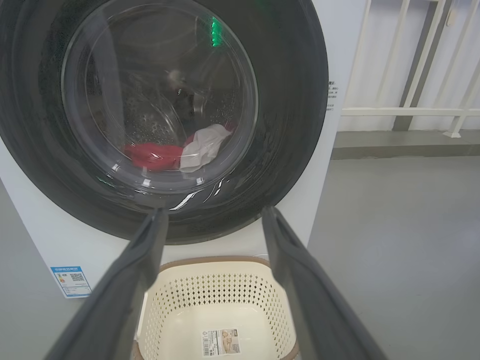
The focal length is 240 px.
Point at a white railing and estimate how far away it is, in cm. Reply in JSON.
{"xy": [419, 109], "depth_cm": 125.0}
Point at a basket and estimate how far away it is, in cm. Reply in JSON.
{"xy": [214, 295], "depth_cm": 58.5}
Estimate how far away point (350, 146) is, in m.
1.275
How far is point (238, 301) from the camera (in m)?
0.593
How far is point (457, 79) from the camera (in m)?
1.150
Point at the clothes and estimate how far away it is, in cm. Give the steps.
Location: (174, 152)
Edge pixels: (125, 154), (179, 159)
Size in the image = sqrt((179 - 125)^2 + (159 - 154)^2) = 54 px
Real size ≈ 11.4 cm
Depth = focal length * real size / size in the image = 240 * 11.4 / 54 = 50.7 cm
